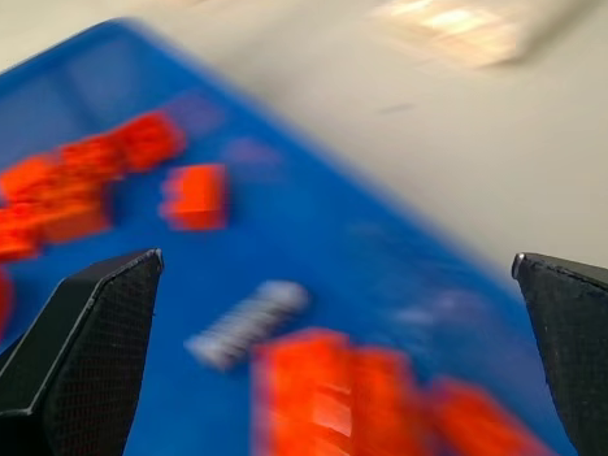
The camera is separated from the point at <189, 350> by 213 millimeters.
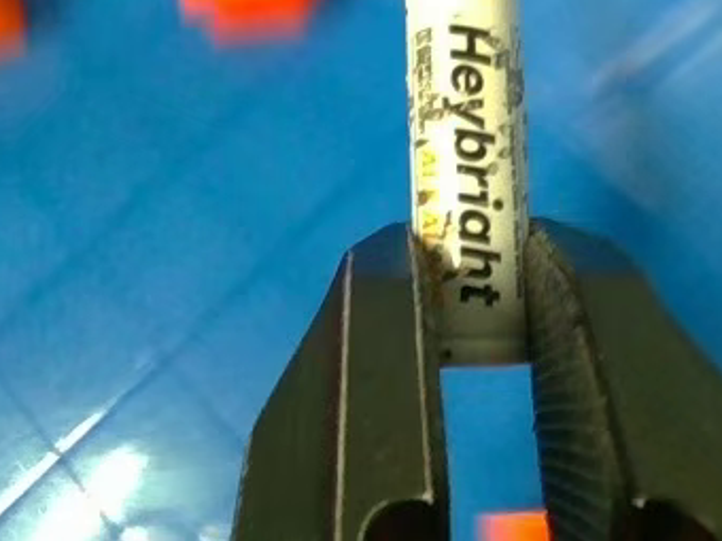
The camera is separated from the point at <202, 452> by 147 millimeters.
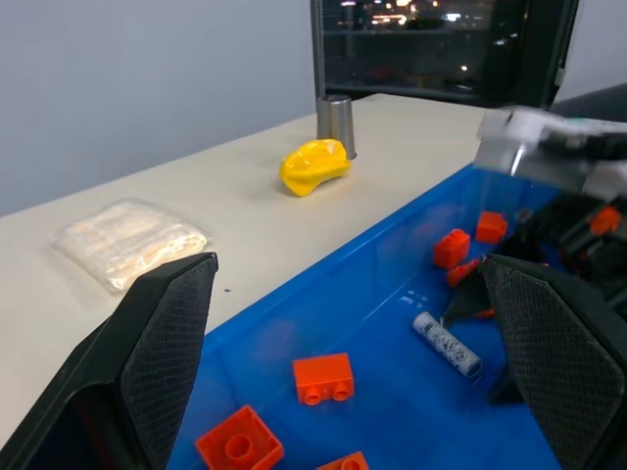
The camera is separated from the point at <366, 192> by 449 millimeters.
